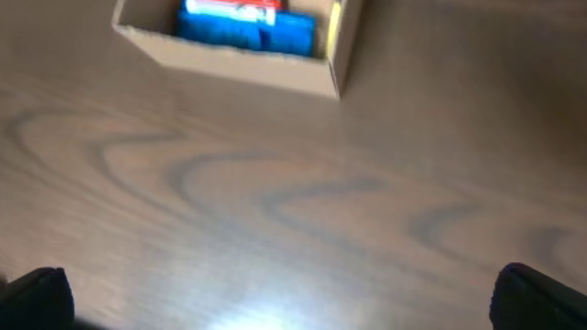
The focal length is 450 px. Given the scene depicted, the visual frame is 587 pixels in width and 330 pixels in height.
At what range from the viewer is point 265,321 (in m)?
0.410

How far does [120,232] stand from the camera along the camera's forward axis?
1.452 ft

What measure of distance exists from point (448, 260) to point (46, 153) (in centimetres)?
41.5

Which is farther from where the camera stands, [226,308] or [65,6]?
[65,6]

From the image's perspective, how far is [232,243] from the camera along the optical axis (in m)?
0.424

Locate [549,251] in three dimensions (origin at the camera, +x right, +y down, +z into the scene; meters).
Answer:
(0.211, 0.071, 0.380)

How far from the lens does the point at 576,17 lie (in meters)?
0.401

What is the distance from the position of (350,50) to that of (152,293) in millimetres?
298

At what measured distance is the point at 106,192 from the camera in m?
0.451

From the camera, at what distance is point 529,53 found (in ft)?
1.326

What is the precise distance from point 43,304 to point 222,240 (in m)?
0.341

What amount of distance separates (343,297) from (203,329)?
5.21 inches

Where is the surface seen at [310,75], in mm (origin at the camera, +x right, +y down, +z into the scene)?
(14, -75, 373)

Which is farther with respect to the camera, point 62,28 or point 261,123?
point 62,28

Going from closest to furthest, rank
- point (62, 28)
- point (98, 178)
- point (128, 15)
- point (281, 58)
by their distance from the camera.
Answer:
point (281, 58), point (128, 15), point (98, 178), point (62, 28)

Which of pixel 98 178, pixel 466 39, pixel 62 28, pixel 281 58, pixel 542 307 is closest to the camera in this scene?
pixel 542 307

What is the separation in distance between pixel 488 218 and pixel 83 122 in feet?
1.339

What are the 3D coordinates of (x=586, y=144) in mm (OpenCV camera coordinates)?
(249, -18, 387)

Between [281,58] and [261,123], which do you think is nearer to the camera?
[281,58]

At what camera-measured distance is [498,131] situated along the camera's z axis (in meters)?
0.399

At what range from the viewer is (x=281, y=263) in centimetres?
41.4

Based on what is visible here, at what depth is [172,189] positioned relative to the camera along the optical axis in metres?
0.440

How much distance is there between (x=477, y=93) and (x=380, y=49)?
0.096 meters
